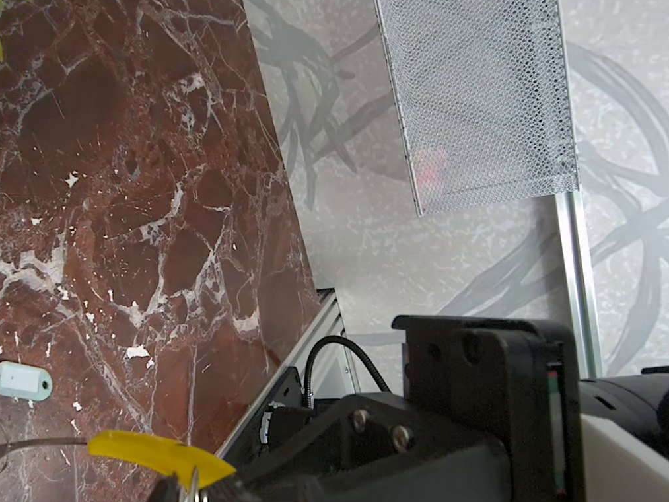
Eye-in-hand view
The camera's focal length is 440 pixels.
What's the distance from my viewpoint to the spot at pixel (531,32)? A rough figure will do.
About 0.61 m
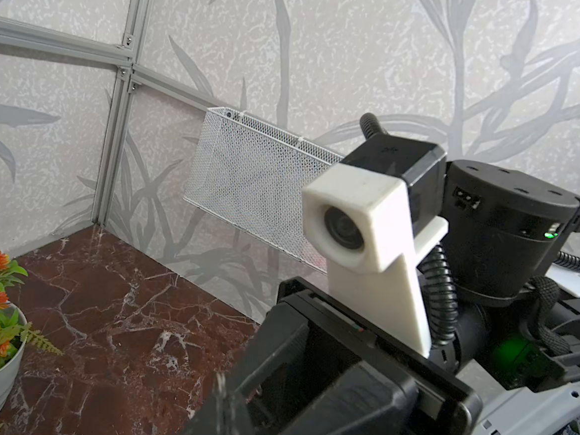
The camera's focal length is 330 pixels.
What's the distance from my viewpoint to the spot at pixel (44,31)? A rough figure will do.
About 0.48 m
